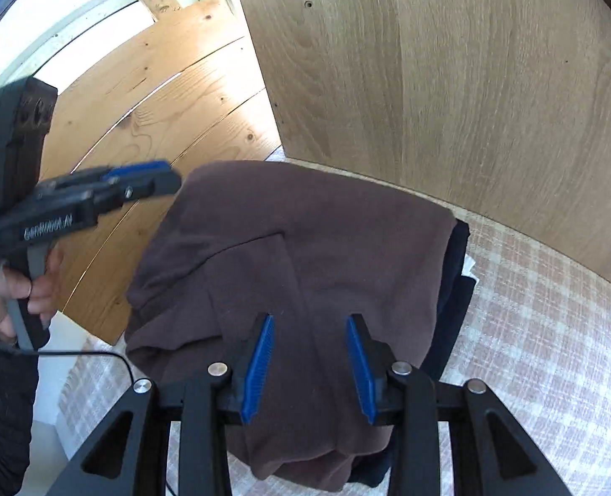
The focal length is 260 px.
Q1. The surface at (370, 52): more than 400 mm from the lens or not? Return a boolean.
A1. False

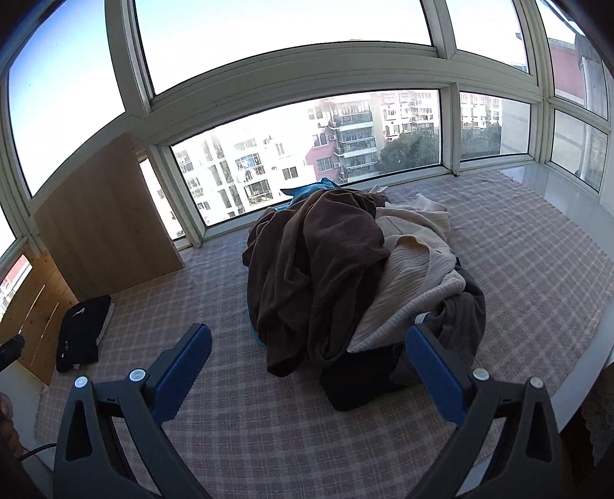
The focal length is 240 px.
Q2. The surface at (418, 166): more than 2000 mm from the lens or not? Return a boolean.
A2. False

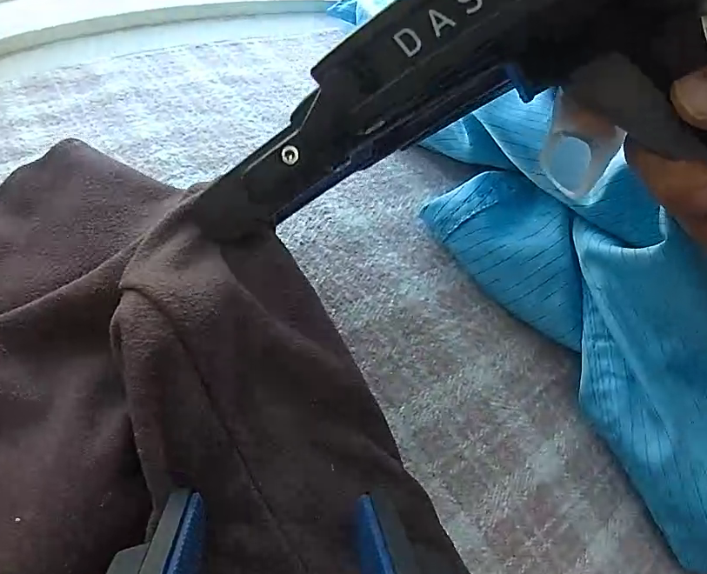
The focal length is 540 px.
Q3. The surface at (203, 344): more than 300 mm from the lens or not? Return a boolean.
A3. False

